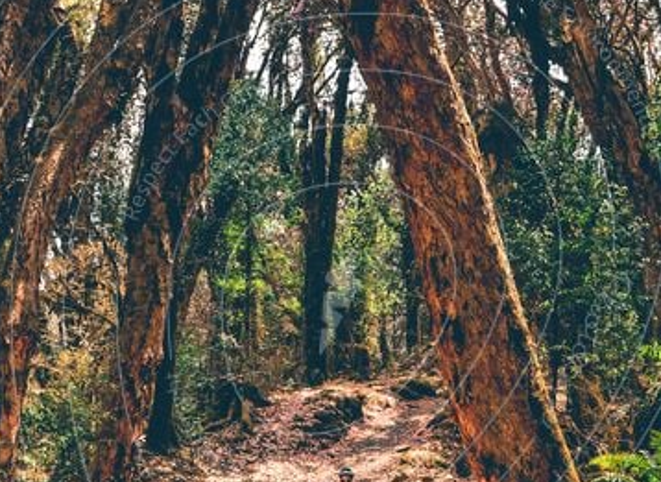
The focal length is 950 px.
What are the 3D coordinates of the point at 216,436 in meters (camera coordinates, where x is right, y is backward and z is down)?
(-2.53, -20.87, 4.36)

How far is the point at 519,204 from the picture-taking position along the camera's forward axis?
1724 cm

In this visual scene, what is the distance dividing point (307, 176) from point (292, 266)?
7578 mm

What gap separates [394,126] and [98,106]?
3832 millimetres

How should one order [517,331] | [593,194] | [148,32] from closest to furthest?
[517,331], [148,32], [593,194]

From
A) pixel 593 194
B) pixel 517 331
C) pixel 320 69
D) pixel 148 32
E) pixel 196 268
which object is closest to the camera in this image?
pixel 517 331

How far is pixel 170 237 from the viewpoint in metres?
12.3

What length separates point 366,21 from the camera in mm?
8413

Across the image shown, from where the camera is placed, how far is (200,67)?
12165mm

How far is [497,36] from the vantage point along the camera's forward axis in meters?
22.6

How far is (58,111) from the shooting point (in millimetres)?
13219

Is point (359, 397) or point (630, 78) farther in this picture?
point (359, 397)

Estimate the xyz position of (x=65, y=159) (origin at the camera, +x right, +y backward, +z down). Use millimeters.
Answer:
(-2849, -10436, -853)

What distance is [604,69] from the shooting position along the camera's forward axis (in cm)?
1510

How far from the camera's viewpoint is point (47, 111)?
1304 centimetres

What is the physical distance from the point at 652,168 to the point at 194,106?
7265 mm

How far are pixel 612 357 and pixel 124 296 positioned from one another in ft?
25.6

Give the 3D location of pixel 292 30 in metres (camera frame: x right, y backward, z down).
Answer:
(-0.87, -22.63, -4.78)

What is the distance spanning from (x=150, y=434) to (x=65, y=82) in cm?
779

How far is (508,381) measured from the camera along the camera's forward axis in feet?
26.3

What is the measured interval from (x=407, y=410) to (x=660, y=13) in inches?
457

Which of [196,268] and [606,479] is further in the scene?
[196,268]

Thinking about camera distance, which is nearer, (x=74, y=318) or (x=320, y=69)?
(x=74, y=318)
